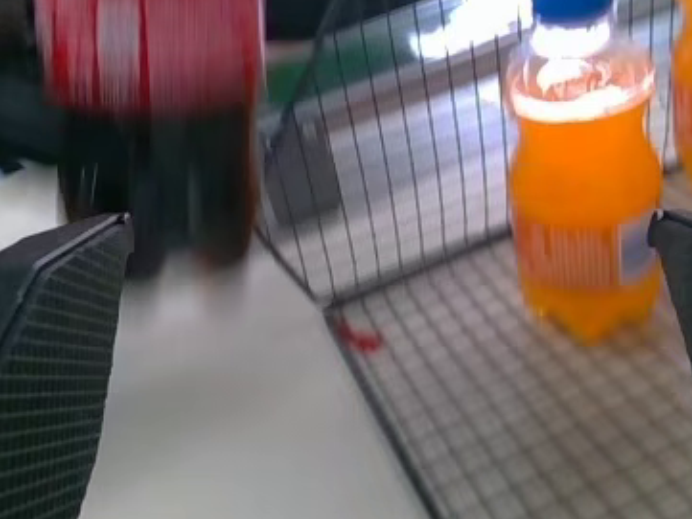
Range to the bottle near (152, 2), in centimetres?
16.4
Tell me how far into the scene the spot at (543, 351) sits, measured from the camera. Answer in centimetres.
34.4
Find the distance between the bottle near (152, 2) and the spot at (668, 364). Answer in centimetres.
25.7
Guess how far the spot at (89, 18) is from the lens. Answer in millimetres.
165
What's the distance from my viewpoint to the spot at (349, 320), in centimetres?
38.9
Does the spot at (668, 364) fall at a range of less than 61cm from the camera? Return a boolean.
true
